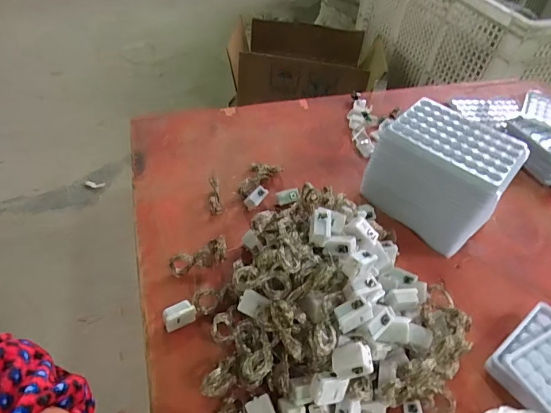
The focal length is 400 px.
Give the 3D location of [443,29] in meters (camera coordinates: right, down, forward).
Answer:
(0.452, -0.479, 1.081)

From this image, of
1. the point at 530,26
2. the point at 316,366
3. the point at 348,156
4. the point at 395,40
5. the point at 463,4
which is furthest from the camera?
the point at 395,40

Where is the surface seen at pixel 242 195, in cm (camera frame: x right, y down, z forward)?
(-3.8, -1.2, 46.0)

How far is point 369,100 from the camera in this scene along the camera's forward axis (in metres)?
0.620

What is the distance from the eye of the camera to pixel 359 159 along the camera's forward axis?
0.536 m

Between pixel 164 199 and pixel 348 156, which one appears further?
pixel 348 156

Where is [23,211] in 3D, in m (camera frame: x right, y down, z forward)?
(-0.664, 0.014, 1.058)

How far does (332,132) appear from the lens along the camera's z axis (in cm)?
57.4

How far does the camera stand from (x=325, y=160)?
21.08 inches

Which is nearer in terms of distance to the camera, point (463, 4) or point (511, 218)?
point (511, 218)

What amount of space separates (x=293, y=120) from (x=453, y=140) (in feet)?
0.791

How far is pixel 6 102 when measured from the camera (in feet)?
4.201

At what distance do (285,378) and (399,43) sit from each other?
4.052 ft

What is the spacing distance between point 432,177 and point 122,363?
776mm

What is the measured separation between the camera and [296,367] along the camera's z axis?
12.50 inches

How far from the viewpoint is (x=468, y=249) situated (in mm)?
445

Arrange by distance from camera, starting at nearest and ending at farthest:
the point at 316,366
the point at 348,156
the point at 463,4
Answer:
the point at 316,366, the point at 348,156, the point at 463,4

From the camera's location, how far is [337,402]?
0.294 m

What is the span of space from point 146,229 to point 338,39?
3.829ft

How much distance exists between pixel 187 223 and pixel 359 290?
0.706ft

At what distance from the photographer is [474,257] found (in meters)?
0.439

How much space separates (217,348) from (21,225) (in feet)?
2.984

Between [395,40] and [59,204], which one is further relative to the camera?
[395,40]
